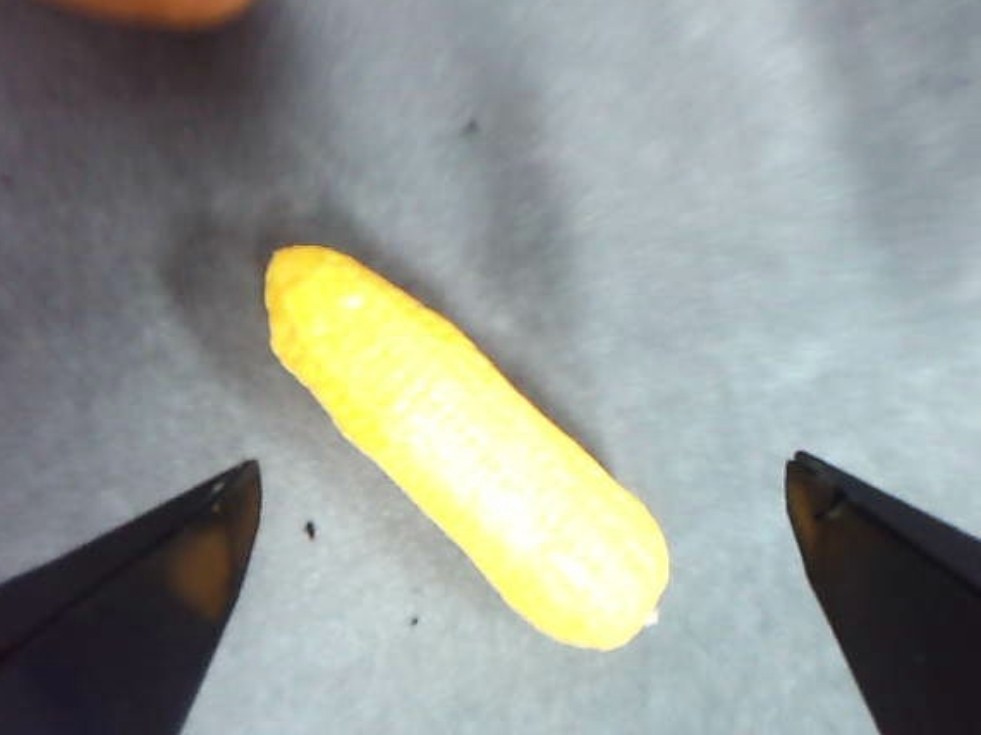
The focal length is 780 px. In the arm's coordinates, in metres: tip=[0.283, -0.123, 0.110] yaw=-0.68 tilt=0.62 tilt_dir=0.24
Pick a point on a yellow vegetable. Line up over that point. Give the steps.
Yellow vegetable: at (471, 442)
Going straight down, the gripper lands at: (417, 482)
Offset right in the image ≈ 0.012 m
Offset up in the image ≈ 0.009 m
Image right, in the arm's axes = (cos(yaw), sin(yaw)) = (cos(-0.68), sin(-0.68)) = (0.778, -0.629)
Image up, in the arm's axes = (-sin(yaw), cos(yaw)) = (0.629, 0.778)
Move = offset right × image right + offset up × image up = 0.012 × (0.778, -0.629) + 0.009 × (0.629, 0.778) = (0.015, -0.001) m
New position = tip + move = (0.283, -0.123) + (0.015, -0.001) = (0.298, -0.124) m
Distance to move = √(0.015² + (-0.001)²) = 0.015 m
Lined up to begin with (within 0.02 m)? 0.015 < 0.02, so yes
